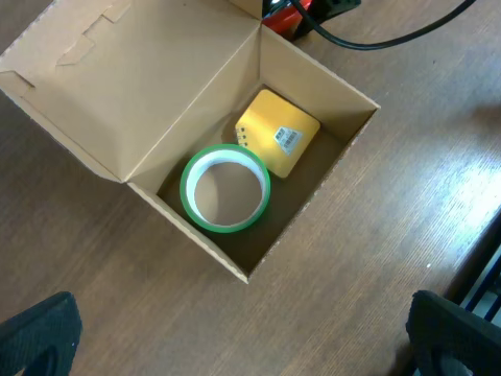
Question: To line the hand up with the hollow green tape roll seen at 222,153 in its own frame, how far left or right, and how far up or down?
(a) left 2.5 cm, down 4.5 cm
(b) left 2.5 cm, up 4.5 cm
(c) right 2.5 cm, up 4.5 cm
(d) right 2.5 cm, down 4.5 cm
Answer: a

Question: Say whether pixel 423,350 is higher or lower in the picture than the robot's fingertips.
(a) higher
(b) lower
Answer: b

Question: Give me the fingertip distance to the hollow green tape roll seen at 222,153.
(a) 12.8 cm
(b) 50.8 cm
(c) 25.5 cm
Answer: c

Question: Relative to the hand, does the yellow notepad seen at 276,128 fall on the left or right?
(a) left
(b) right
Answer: b

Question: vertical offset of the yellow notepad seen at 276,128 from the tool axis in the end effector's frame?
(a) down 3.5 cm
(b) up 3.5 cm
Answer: a

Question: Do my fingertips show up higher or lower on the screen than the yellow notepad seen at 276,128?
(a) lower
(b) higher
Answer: a

